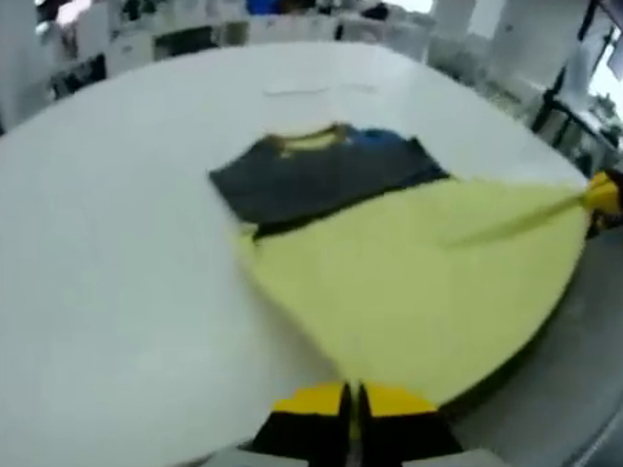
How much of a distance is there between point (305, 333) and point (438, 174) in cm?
31.1

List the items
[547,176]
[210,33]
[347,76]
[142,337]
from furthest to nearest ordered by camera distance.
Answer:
1. [210,33]
2. [347,76]
3. [547,176]
4. [142,337]

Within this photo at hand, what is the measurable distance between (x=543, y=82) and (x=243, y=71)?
465.5 centimetres

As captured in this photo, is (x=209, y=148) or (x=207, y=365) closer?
(x=207, y=365)

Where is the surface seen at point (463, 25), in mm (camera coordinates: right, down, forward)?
(1981, -3031, 2965)

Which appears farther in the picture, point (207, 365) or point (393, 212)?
point (393, 212)

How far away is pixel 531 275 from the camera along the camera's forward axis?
0.179 meters

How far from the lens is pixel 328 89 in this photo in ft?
2.131

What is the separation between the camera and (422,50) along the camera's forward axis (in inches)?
86.16

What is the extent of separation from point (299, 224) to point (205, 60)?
85.4cm

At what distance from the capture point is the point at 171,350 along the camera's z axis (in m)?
0.228

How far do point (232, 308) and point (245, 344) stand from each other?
0.038 meters

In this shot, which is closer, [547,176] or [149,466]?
[149,466]

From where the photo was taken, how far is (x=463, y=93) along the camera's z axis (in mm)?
813

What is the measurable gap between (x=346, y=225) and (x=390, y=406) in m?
0.208

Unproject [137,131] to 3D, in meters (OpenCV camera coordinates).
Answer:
(-0.350, -0.205, 0.484)

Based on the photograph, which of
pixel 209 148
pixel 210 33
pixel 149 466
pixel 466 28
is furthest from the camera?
pixel 466 28

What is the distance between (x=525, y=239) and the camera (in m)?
0.212

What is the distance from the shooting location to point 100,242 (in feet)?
0.992

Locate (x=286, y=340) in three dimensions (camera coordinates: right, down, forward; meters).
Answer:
(-0.023, 0.092, 0.242)

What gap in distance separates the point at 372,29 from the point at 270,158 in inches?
104.02

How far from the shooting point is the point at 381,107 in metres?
0.602

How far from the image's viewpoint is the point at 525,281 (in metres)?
0.177
